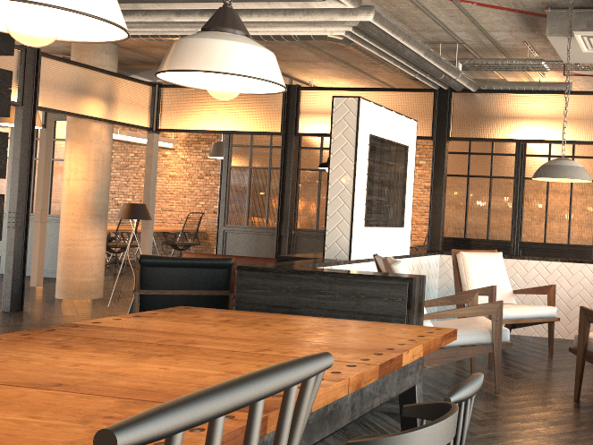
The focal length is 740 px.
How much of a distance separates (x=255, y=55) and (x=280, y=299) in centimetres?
284

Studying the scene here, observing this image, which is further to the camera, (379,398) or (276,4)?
(276,4)

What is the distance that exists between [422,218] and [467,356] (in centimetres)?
895

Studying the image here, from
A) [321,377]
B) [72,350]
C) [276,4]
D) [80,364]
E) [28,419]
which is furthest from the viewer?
[276,4]

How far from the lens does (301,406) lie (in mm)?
896

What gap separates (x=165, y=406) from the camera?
0.67m

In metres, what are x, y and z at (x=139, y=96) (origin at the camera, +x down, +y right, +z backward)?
(-1.59, -1.87, -10.37)

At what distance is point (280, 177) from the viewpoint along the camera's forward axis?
972 cm

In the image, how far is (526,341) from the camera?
23.4 ft

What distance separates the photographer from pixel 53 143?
12749 mm

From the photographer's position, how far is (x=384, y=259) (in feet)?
16.7

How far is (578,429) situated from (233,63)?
307cm

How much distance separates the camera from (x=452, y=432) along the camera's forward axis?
5.71ft

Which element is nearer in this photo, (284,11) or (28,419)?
(28,419)

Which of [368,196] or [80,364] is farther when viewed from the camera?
[368,196]

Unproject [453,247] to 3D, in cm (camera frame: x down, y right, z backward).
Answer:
(34, 202, -975)

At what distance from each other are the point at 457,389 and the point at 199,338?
2.74 ft

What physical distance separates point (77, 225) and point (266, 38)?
395cm

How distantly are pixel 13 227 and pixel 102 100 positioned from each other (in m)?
1.87

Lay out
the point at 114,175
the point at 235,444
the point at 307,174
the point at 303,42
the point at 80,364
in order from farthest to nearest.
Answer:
the point at 114,175 → the point at 307,174 → the point at 303,42 → the point at 80,364 → the point at 235,444

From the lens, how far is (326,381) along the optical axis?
1845mm

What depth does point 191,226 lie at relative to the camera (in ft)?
53.0

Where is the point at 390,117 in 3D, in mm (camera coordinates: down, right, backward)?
(-909, 795, -6522)
